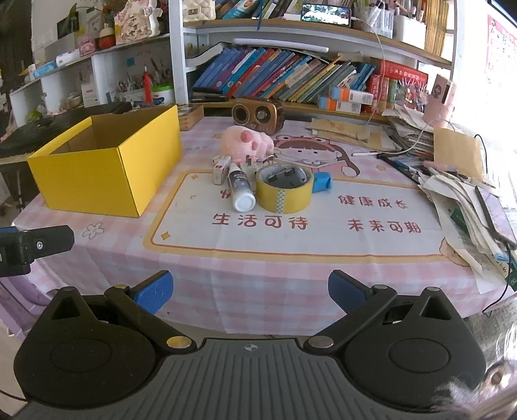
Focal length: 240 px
Which way the yellow box located at (108,165) moves to reach the pink plush pig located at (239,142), left or right in the image: right.
the depth move for the pink plush pig to reach the yellow box located at (108,165), relative to the camera, is closer
